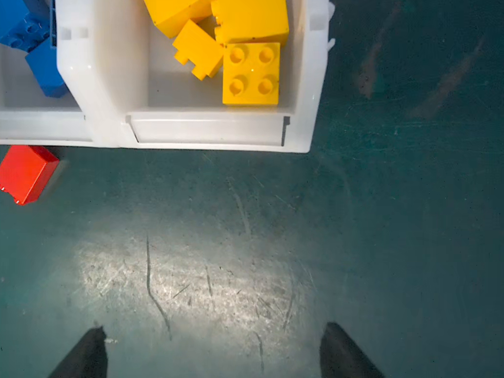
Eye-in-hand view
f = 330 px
If tape were laid horizontally from the left edge of the picture, which would it reach only using more tape, the blue brick @ (13, 8) or the small yellow brick @ (251, 61)? Answer: the small yellow brick
To help a person at the camera spot the small yellow brick @ (251, 61), should I tell them it's right or left of the blue brick @ (13, 8)? Answer: right
